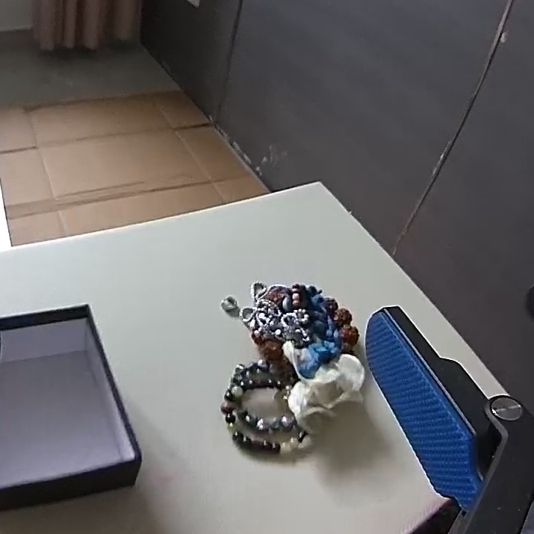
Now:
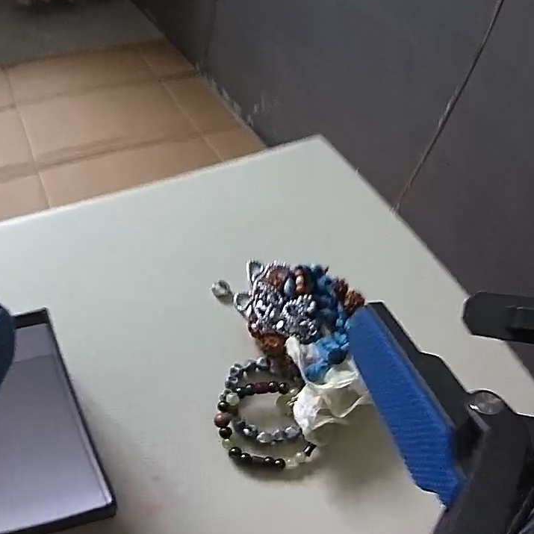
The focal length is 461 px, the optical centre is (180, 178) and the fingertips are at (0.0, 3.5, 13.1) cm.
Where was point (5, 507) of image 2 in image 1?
[37, 461]
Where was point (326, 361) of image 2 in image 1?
[316, 361]
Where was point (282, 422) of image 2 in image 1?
[279, 413]
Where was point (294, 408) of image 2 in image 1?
[289, 400]
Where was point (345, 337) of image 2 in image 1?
[334, 344]
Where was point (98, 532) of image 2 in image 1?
[119, 499]
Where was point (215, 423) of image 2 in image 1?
[222, 411]
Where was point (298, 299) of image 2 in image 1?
[294, 311]
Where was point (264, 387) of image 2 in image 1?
[263, 383]
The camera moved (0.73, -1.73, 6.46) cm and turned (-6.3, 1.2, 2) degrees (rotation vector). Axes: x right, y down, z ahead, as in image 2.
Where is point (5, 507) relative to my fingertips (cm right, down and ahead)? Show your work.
Same point in image 1: (37, 461)
Lens distortion: too large to triangulate
Estimated depth ≈ 16.0 cm
Right of the camera ≈ -8.0 cm
Down from the camera ≈ 15.0 cm
From the fingertips = (right, down, depth) - fingertips = (-8.0, 15.0, 16.0) - (0.0, 3.5, 13.1) = (-8.0, 11.5, 2.9) cm
Would the fingertips close on that exact spot? no
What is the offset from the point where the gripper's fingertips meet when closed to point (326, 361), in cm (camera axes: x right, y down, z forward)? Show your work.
Same point in image 1: (316, 361)
Lens distortion: large, but it mostly cancels out here
With the camera's turn undone = (316, 361) rotated by (6.3, -1.2, -2) degrees = (306, 299)
Shift in y = 299 - 361 = -62 px
Pixels from centre = 299 - 178 = 121 px
Depth = (focal length * move down - pixels from centre * move ahead) / shift = (461 * (-1.73) - 121 * 6.46) / (-62) = (-797.53 - 781.66) / (-62) = -1579.19 / (-62) = 25.5 cm
Right of the camera ≈ 8.9 cm
Down from the camera ≈ 11.1 cm
From the fingertips = (right, down, depth) - fingertips = (8.9, 11.1, 25.5) - (0.0, 3.5, 13.1) = (8.9, 7.6, 12.4) cm
Would the fingertips close on that exact spot? no
